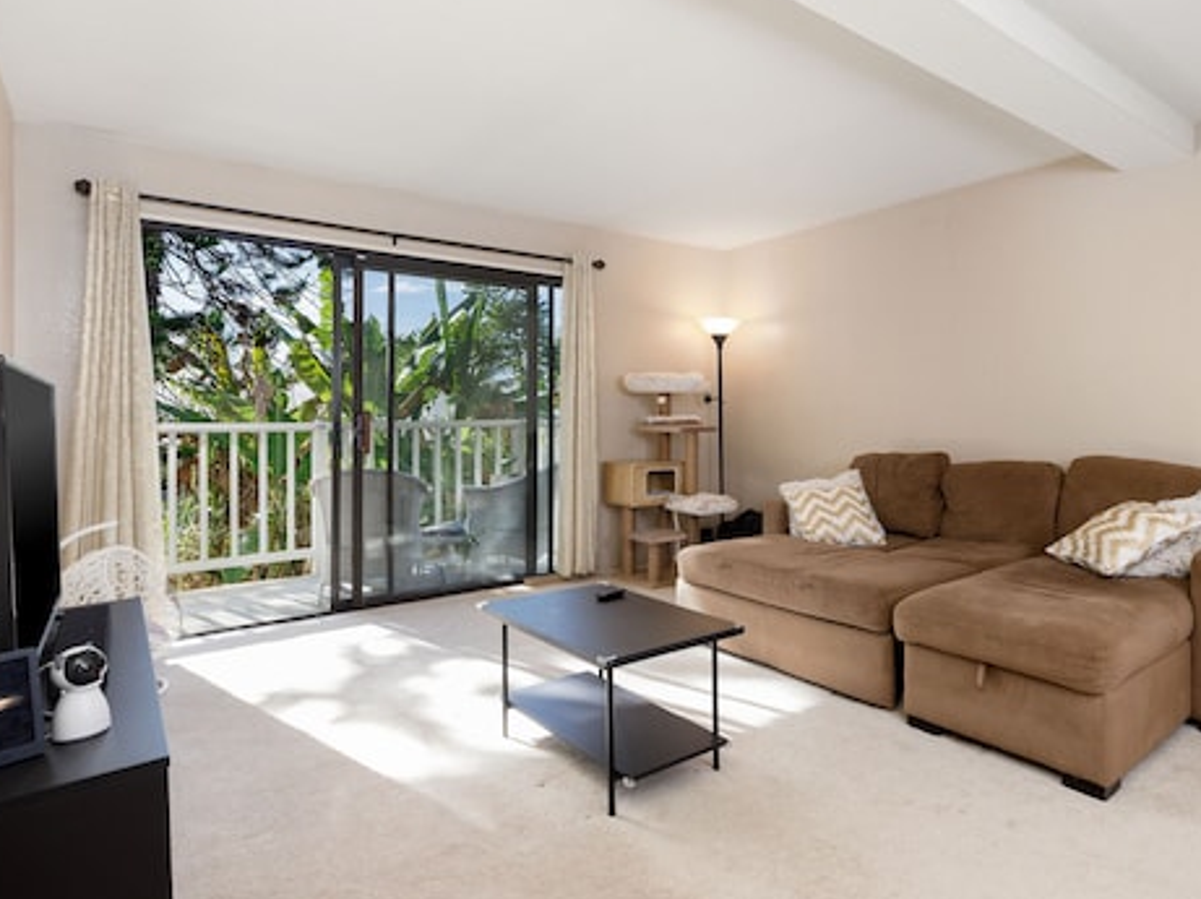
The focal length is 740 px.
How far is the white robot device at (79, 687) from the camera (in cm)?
121.1
